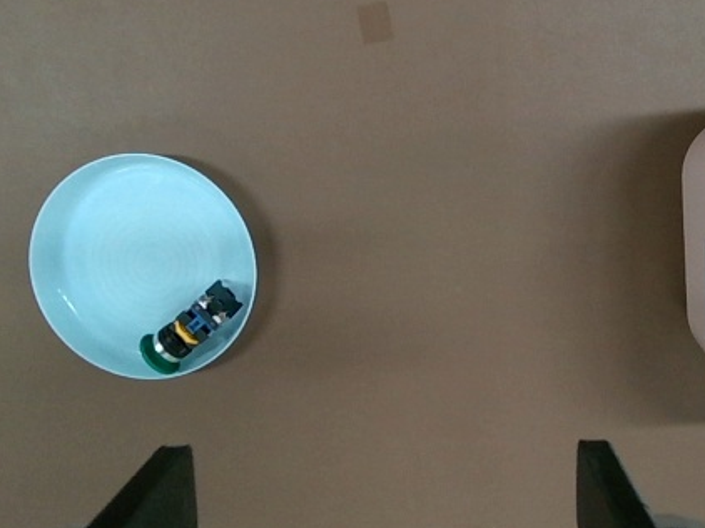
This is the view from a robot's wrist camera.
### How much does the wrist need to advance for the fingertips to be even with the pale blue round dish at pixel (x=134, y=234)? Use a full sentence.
The approach-axis offset between the TCP and the pale blue round dish at pixel (x=134, y=234) is 0.369 m.

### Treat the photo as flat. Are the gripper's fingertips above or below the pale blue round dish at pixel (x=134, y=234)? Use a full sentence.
The gripper's fingertips appear below the pale blue round dish at pixel (x=134, y=234) in the photo.

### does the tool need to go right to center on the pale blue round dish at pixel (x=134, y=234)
No

